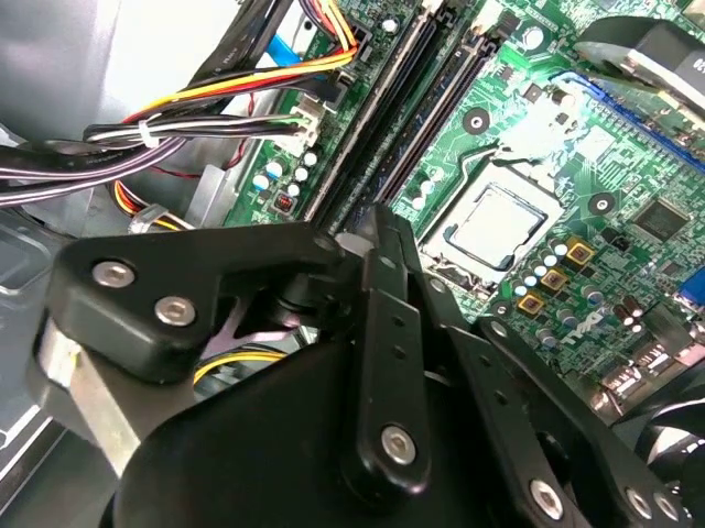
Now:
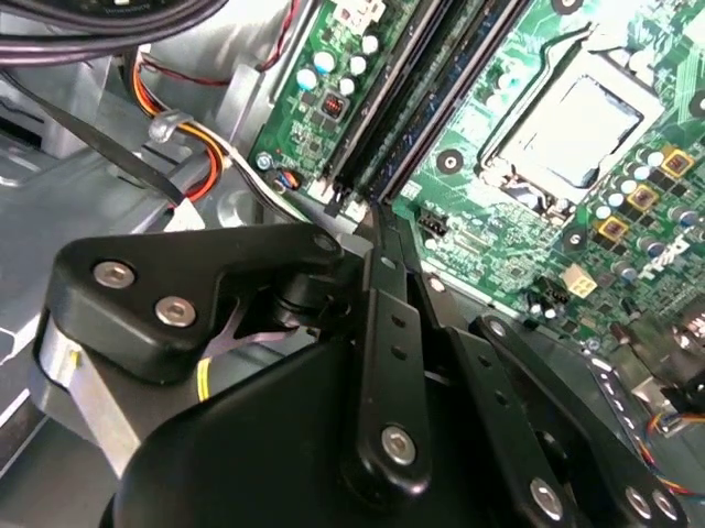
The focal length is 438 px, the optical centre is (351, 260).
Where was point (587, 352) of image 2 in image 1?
hidden
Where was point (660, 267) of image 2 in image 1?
[579, 335]
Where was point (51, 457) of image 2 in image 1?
[41, 496]
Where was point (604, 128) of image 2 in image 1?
[514, 223]
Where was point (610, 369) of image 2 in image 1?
hidden
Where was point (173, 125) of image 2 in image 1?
[150, 222]
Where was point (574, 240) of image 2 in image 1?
[501, 310]
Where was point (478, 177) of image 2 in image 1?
hidden
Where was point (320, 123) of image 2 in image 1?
[275, 214]
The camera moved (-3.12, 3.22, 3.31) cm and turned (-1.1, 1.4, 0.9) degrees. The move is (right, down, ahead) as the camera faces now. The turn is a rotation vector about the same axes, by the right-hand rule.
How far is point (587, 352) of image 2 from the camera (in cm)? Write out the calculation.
Same point in image 1: hidden, so can't triangulate
Estimated depth ≈ 25.1 cm
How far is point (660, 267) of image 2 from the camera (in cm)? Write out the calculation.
Same point in image 1: (579, 335)
Lens distortion: small
Without the rotation = (579, 335) rotated by (1.1, -1.4, -0.9) degrees = (566, 322)
Disparity in x = 566 - 660 = -94 px
Pixels from centre = 566 - 351 = 215 px
Depth = (focal length · move right - pixels from centre · move ahead) / disparity = (438 · (-3.12) - 215 · 3.31) / (-94) = (-1366.56 - 711.65) / (-94) = -2078.21 / (-94) = 22.1 cm
